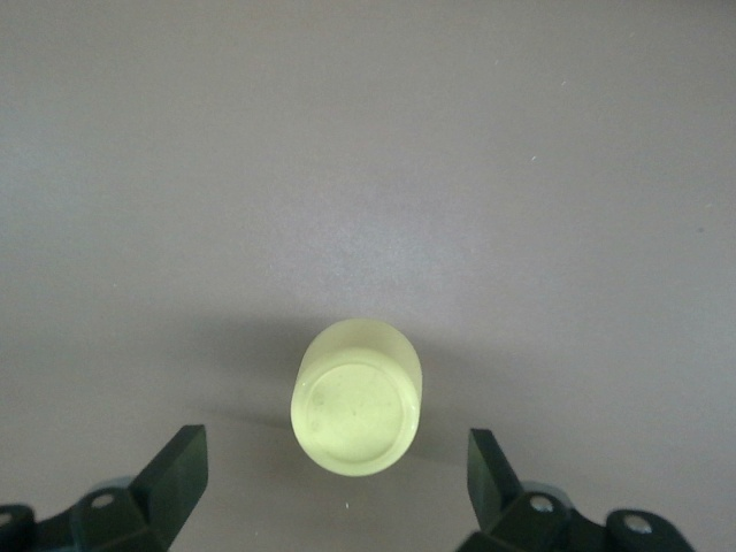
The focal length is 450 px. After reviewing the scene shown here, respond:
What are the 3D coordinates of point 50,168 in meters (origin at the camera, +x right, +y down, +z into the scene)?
(-0.205, -0.070, 0.282)

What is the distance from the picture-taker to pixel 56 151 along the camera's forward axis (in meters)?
0.282

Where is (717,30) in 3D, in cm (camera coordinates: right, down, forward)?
(22.3, -16.0, 28.6)

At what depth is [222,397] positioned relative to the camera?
27.4 cm

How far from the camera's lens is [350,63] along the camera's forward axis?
0.285 metres

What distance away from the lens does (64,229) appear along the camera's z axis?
28.0 centimetres

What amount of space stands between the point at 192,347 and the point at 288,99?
0.168 metres

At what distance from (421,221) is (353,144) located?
2.57 inches

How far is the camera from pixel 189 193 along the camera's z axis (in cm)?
28.1

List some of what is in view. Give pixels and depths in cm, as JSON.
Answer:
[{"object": "yellow cup", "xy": [358, 408], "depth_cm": 19.2}]

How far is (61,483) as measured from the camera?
27.2cm

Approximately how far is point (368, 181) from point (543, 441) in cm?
19.4

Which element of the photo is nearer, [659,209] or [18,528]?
[18,528]

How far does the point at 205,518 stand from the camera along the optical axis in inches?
10.66

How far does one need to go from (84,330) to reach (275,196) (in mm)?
147

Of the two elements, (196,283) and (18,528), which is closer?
(18,528)

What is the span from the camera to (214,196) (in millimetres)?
281
